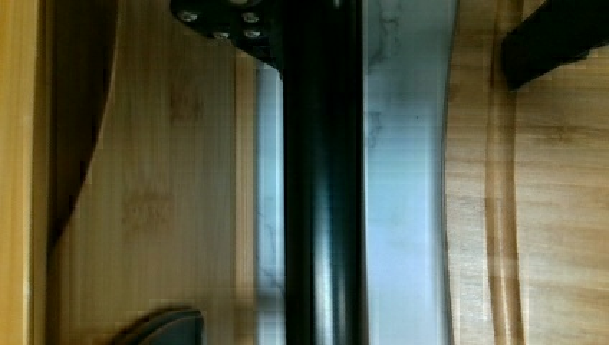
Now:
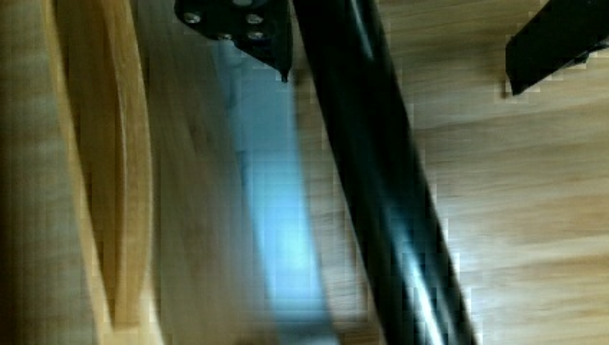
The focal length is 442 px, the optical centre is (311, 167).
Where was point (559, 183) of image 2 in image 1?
out of view
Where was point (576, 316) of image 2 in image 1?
out of view
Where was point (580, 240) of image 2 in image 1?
out of view
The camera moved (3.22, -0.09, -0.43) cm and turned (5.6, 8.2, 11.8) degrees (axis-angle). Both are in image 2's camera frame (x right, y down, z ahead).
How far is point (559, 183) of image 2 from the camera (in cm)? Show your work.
In image 1: out of view, so can't triangulate
Depth: about 17.9 cm
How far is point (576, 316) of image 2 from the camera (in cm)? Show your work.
In image 1: out of view, so can't triangulate
Depth: about 17.1 cm
